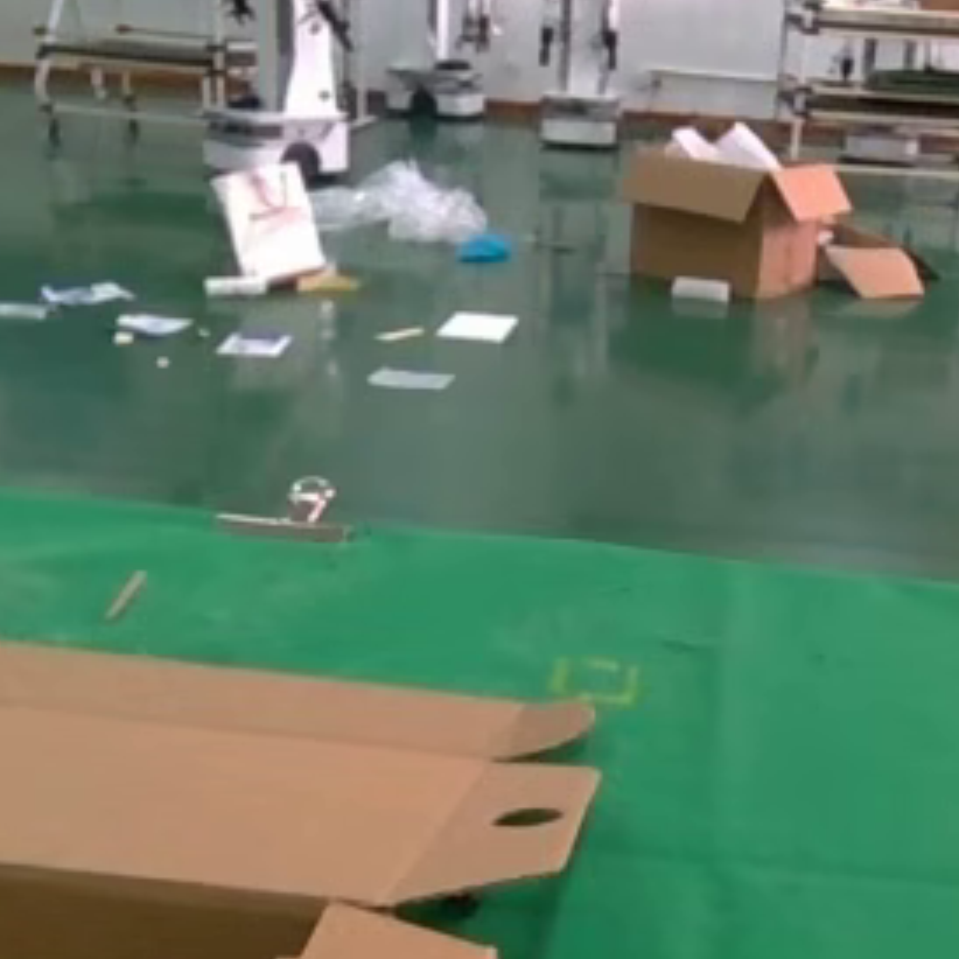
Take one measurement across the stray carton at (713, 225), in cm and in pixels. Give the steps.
True size ≈ 56.8 cm
Edge pixels: (635, 219), (820, 235)
Apparent size = sqrt((820 - 635)^2 + (235 - 219)^2) = 186 px
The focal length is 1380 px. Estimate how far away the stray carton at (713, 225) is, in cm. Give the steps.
Depth = focal length * true size / apparent size = 1380 * 56.8 / 186 = 421.4 cm
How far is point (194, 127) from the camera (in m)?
5.79
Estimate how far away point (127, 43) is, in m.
5.58
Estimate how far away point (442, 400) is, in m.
3.27
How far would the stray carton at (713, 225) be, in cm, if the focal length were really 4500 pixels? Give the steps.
Depth = focal length * true size / apparent size = 4500 * 56.8 / 186 = 1374.2 cm
